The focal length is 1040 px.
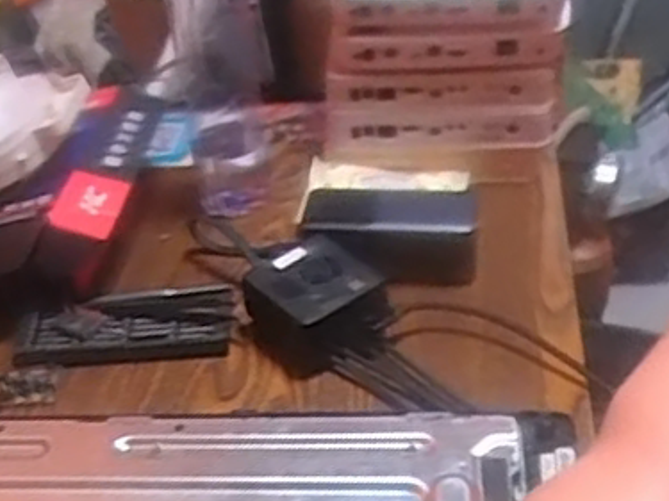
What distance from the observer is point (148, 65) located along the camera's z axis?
114.9cm

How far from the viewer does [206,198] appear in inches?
33.26

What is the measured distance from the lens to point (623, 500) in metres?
0.324

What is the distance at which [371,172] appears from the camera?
2.754ft

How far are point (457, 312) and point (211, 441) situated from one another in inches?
7.98

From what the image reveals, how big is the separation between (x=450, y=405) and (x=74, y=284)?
0.285m

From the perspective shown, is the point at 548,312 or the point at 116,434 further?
the point at 548,312

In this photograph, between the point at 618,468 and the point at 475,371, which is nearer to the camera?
the point at 618,468

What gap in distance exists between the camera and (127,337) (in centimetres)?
71.2

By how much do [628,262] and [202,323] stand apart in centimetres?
123.5

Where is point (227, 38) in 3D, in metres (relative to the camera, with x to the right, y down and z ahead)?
(-0.122, -0.241, 1.198)

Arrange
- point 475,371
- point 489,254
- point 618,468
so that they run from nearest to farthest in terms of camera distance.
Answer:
point 618,468
point 475,371
point 489,254

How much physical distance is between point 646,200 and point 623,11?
325mm

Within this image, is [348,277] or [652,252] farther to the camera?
[652,252]

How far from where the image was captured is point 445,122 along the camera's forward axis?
0.834 metres

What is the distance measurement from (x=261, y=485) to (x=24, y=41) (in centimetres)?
70.6

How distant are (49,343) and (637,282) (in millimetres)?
1272

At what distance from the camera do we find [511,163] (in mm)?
852

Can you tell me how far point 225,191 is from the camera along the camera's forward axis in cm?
85.5

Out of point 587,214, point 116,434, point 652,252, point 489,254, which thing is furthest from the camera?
point 652,252

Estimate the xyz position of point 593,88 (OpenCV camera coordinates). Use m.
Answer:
(0.441, -0.276, 1.832)

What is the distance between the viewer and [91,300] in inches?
29.33

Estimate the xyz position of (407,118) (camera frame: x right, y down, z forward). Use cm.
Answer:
(5.7, -10.3, 83.0)
